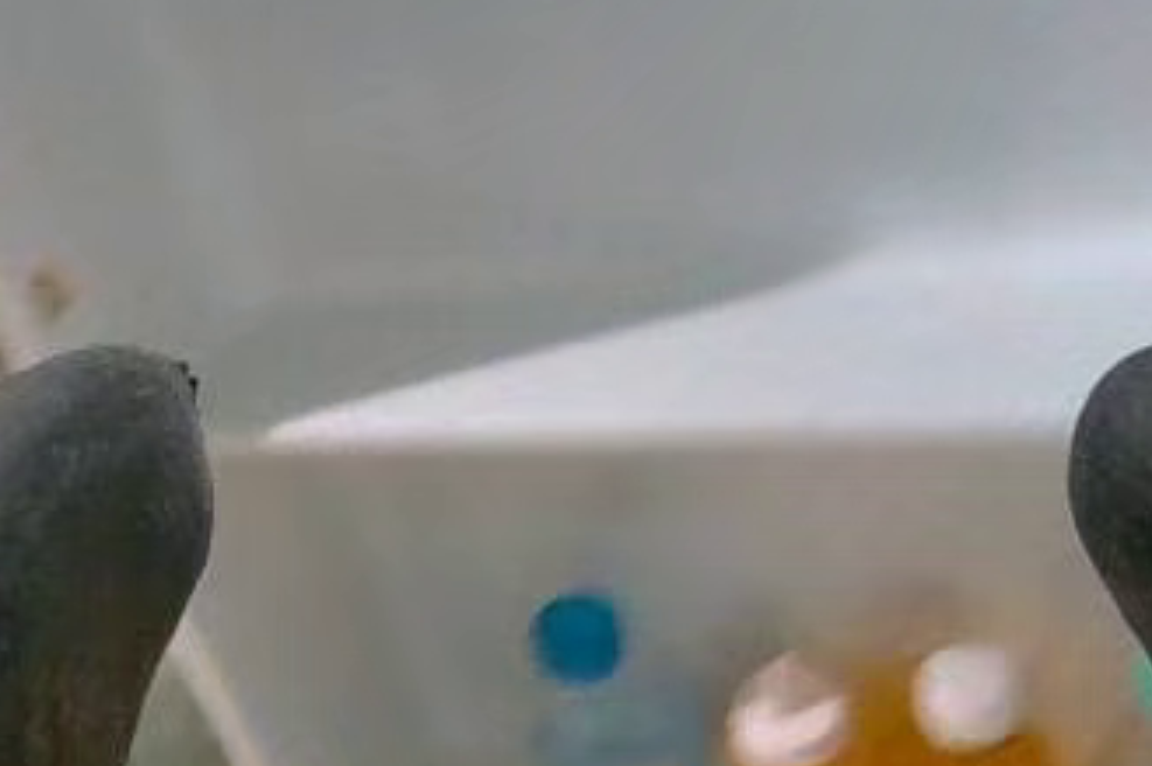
What's the blue cap at <576, 631>'s width (inches)?
=> 1.2
Give me the depth of the bottle at <621, 736>. Answer in inches.
=> 19.7
